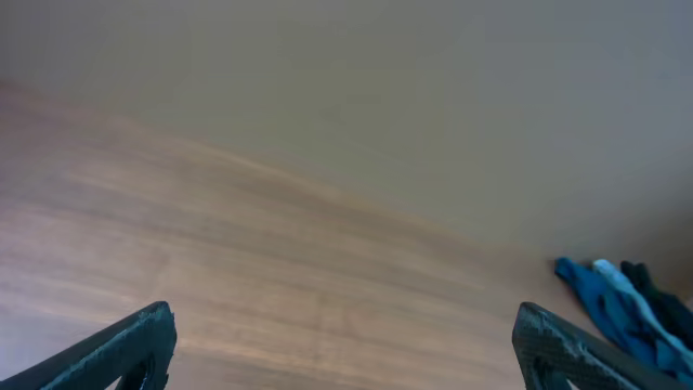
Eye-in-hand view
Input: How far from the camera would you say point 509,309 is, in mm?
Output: roughly 542 millimeters
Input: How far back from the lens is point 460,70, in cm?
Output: roughly 55.8 centimeters
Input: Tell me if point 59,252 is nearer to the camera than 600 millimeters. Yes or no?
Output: yes
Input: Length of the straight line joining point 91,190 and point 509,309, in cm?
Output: roughly 59.1 centimeters
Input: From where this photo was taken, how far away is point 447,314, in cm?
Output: roughly 46.7 centimeters
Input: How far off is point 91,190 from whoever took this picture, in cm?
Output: roughly 39.6 centimeters
